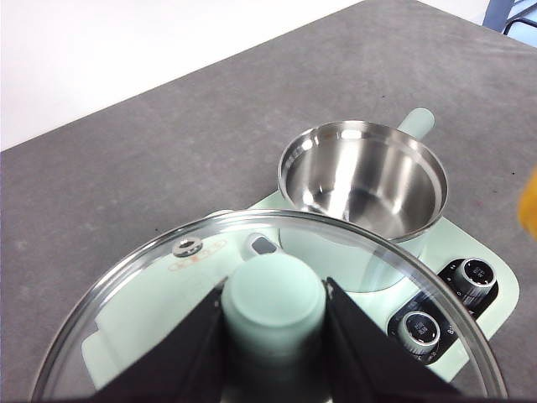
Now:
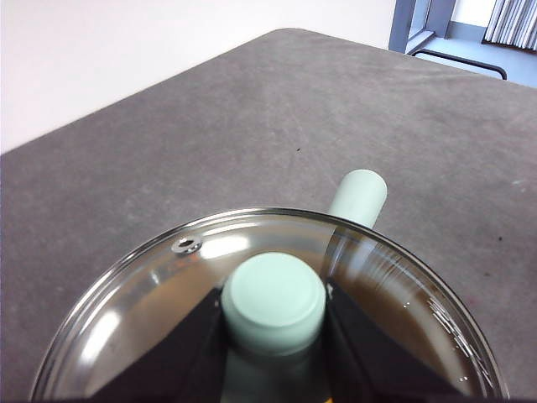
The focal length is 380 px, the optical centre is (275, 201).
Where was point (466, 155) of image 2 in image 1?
[510, 116]
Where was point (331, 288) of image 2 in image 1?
on the gripper
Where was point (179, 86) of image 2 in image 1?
[299, 38]
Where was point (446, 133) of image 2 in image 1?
[501, 98]
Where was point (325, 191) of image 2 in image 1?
[397, 127]
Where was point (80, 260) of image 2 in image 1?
[241, 145]
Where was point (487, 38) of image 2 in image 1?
out of view
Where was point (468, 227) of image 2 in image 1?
[493, 163]
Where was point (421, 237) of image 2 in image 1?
[457, 164]
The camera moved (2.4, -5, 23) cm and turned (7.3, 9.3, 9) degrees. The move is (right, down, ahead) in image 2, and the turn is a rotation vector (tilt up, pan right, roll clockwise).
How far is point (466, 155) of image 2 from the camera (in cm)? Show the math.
Match in image 1: (510, 116)
Lens distortion: small
Corrected for the turn = (510, 116) rotated by (-7.3, -9.3, -9) degrees = (417, 143)
Parallax in x = 417 - 466 = -49 px
Pixels from centre = 417 - 275 = 142 px
Depth = (focal length · move right - pixels from centre · move ahead) / parallax = (380 · 2.4 - 142 · 23) / (-49) = (912 - 3266) / (-49) = -2354 / (-49) = 48.0 cm
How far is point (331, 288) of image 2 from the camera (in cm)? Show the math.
Match in image 1: it moves with the camera, so can't triangulate
Depth by eye ≈ 11.1 cm
